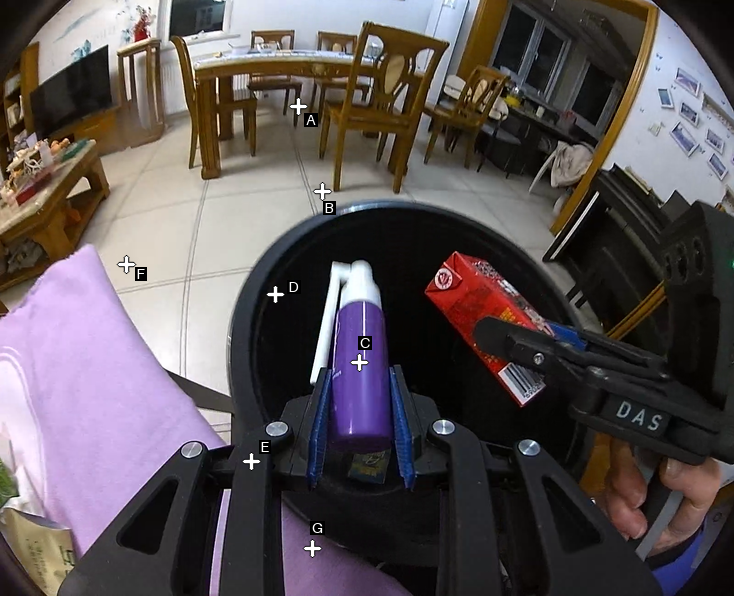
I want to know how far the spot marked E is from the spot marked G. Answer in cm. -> about 6.2 centimetres
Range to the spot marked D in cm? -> about 15.7 centimetres
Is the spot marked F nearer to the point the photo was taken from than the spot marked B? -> yes
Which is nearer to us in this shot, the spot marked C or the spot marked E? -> the spot marked E
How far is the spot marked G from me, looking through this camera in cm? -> about 8.3 centimetres
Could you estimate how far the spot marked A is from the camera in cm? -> about 202.4 centimetres
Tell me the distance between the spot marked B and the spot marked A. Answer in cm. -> about 130.8 centimetres
